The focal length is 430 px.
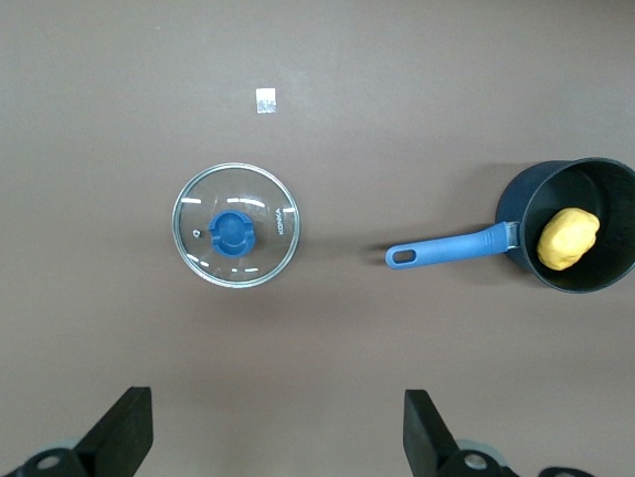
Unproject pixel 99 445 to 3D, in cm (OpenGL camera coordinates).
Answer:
(-5.8, -5.6, -11.3)

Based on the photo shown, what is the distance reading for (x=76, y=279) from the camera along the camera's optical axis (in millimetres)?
586

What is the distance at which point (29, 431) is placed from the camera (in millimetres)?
627

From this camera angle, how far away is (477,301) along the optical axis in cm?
62.9

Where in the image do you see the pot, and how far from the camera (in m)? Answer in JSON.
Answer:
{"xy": [603, 203], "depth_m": 0.586}

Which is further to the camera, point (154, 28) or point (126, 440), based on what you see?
point (154, 28)

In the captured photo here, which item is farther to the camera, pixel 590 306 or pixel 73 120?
pixel 590 306

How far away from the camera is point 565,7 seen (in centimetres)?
55.4

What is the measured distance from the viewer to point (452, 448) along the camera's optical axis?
11.5 cm

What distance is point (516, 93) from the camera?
57.2 centimetres

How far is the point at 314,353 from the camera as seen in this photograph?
2.068 ft

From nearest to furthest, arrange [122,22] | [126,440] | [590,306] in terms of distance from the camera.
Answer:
[126,440] < [122,22] < [590,306]

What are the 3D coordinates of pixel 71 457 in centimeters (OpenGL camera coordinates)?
(-6.2, -5.5, -10.5)

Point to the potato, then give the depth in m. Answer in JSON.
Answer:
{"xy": [568, 240], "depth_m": 0.555}

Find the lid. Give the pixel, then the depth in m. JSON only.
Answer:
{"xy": [235, 240], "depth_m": 0.535}

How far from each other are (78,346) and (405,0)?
0.649 metres

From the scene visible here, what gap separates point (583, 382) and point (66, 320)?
77.8 centimetres

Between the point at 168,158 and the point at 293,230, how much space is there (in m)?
0.191

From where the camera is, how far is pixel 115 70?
0.534m

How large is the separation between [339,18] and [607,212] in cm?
44.2
